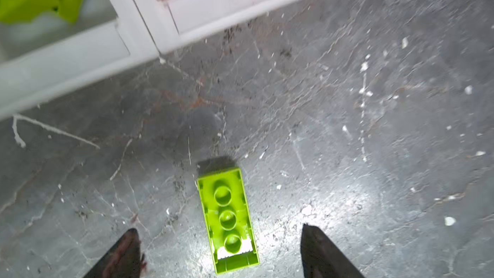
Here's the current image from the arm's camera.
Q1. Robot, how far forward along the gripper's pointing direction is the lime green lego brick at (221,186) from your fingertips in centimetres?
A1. 6.4

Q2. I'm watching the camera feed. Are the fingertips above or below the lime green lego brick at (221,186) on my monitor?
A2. below

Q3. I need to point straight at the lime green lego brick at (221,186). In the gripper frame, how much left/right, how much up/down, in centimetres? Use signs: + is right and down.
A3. +0.1, +3.0

